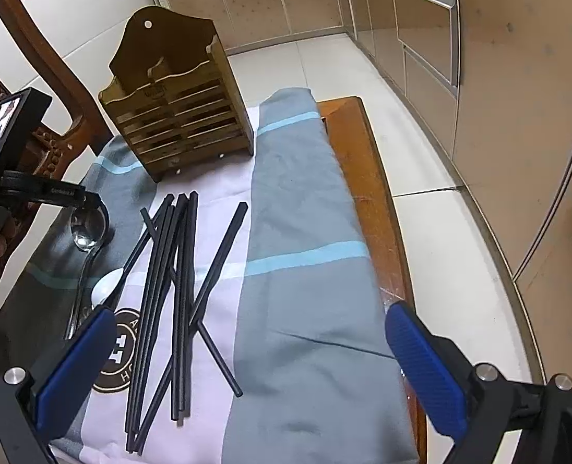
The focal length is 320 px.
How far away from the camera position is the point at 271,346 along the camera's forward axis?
20.6 centimetres

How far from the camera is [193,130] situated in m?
0.341

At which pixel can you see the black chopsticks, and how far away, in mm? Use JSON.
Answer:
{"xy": [175, 293], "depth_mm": 247}

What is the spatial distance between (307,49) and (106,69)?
125.3 cm

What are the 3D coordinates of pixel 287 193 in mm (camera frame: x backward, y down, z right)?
(-305, -36, 1)

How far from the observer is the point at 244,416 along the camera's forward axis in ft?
0.587

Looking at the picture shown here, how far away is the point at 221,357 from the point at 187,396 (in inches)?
1.49

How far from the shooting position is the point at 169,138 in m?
0.348

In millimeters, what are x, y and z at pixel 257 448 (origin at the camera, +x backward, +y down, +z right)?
(-161, 131, -14)

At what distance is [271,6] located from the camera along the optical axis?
177.0 centimetres

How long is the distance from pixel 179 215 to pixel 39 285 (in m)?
0.202

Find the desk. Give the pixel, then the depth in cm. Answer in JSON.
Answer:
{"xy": [355, 168], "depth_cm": 32.1}

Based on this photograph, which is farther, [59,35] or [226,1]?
[226,1]

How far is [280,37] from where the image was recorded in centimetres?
194.8

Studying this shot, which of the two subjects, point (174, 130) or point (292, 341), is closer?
point (292, 341)

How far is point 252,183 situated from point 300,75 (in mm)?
1433

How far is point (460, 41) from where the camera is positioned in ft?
1.821

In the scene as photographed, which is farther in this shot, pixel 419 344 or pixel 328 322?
pixel 328 322

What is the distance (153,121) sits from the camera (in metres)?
0.327
